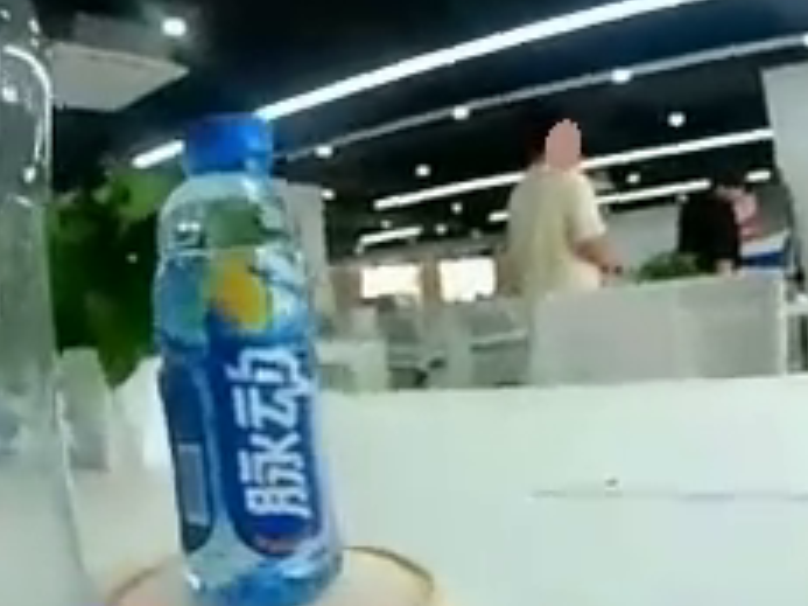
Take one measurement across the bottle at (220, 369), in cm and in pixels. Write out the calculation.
Real span ≈ 6.4 cm
Edges: (163, 376), (316, 358)
Span in the image = √((316 − 163)² + (376 − 358)²) = 154 px
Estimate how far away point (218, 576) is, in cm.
28.3
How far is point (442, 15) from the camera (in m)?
3.955
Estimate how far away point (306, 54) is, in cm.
421.7
